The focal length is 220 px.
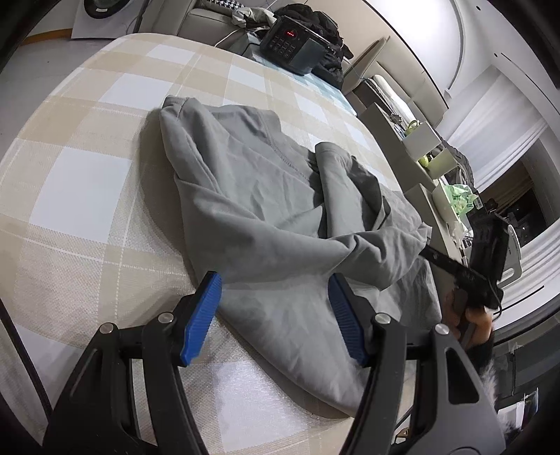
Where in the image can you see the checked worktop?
(88,196)

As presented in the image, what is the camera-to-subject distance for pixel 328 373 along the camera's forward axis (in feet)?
0.464

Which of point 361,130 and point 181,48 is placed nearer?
point 181,48

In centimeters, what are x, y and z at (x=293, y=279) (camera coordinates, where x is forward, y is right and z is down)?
(17.1, 1.5, 4.5)

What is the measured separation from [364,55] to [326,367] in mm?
3318

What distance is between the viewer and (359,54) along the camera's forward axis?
6.879 feet

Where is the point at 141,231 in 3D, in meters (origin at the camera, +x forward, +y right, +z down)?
(0.140, -0.099, 0.006)

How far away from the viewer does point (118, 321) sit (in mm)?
101

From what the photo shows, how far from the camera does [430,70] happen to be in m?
2.193

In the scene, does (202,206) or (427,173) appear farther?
(427,173)

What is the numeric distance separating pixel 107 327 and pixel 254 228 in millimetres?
107

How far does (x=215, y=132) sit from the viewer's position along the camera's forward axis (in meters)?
0.191

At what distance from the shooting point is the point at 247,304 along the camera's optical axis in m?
0.146

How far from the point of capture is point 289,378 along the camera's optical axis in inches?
5.32

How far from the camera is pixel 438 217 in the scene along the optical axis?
0.473 metres

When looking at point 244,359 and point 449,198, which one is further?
point 449,198

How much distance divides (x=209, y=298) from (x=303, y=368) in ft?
0.317

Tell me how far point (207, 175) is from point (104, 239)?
93 mm
